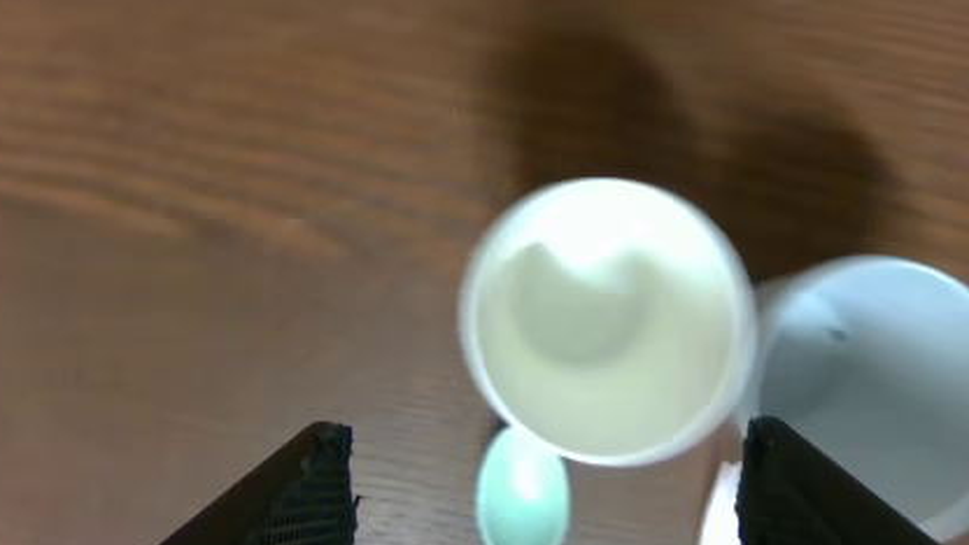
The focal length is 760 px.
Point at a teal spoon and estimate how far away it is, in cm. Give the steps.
Position in the image: (520, 473)
Opposite edges: (478, 519), (569, 519)
Apparent size = 569 − 478 = 91 px
True size ≈ 3.3 cm
Distance = focal length × true size ÷ apparent size = 760 × 3.3 ÷ 91 = 27.6 cm
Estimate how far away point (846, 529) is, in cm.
6.6
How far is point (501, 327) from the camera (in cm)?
24.0
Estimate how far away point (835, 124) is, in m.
0.295
